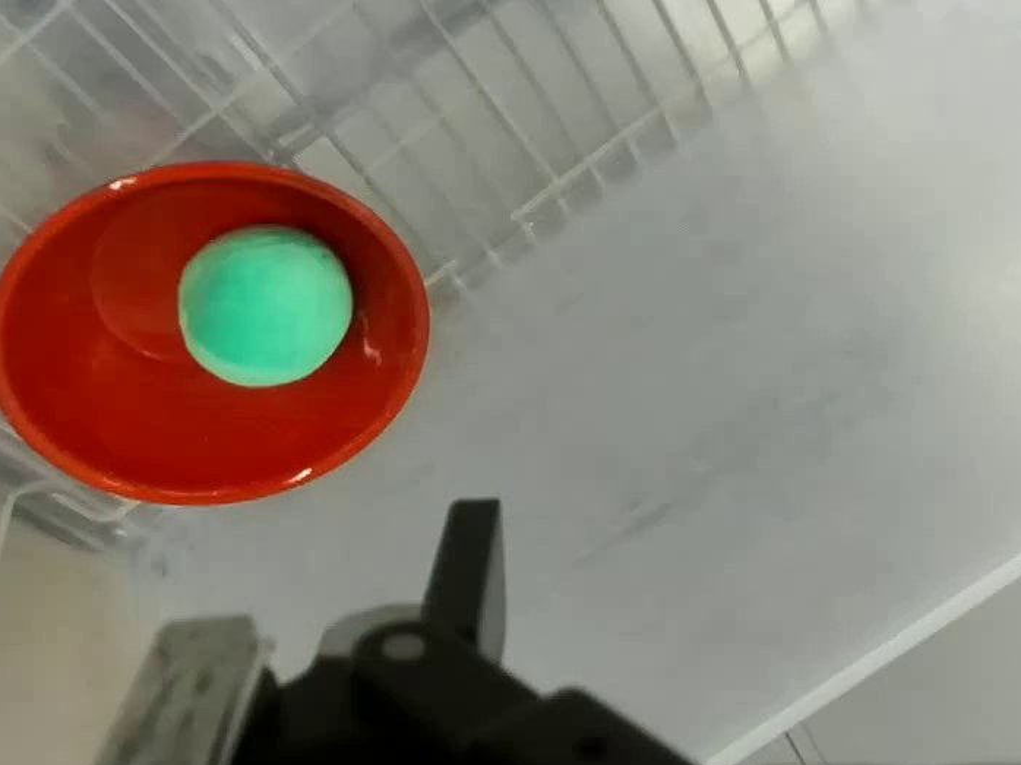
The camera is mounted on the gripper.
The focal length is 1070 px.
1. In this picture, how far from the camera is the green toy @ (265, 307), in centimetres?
40.2 cm
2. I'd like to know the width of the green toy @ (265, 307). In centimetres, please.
6.5 cm
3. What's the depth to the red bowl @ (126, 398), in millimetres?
438 mm
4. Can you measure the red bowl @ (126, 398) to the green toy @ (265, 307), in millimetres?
84 mm
